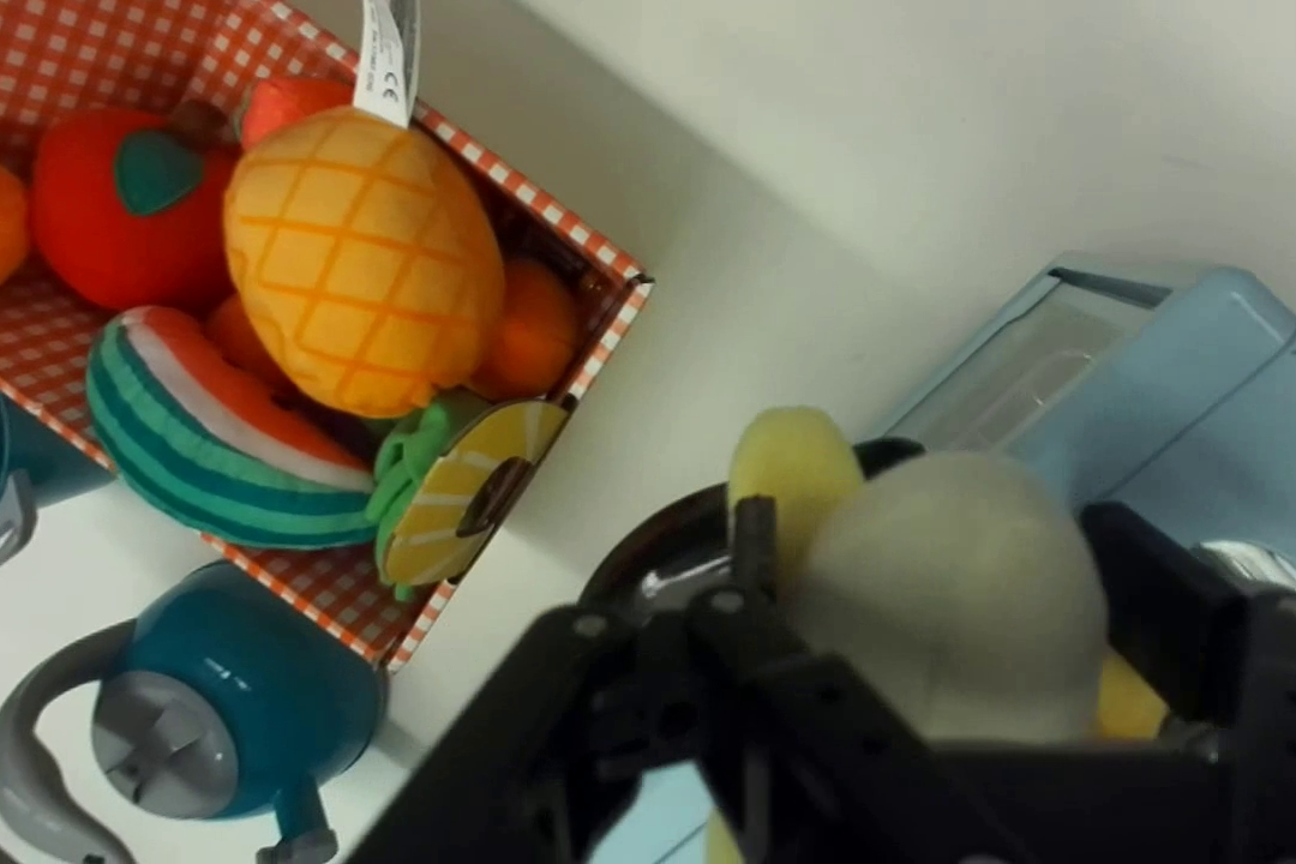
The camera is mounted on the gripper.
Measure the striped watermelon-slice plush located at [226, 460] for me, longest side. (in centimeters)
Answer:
approx. 11.2 centimeters
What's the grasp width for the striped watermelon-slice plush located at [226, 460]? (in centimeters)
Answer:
approx. 5.1 centimeters
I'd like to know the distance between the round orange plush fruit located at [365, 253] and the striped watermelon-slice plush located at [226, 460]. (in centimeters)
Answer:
approx. 9.4 centimeters
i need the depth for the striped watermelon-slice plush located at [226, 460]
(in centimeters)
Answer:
approx. 29.4 centimeters
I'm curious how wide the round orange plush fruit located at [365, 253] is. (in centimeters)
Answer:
approx. 7.7 centimeters
